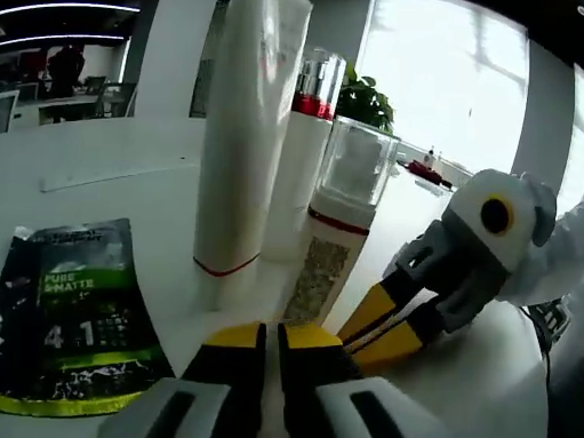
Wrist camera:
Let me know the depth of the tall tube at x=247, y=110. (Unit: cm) About 8.7 cm from the camera.
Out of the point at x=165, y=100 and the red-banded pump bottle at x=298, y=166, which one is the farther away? The point at x=165, y=100, I'd say.
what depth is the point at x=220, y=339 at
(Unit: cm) Estimated at 9.0 cm.
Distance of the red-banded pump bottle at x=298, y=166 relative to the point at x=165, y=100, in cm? Close to 277.6 cm.
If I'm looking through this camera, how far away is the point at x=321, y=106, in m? Somewhere near 0.151 m.
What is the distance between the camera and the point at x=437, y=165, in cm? Estimated at 125.5 cm.
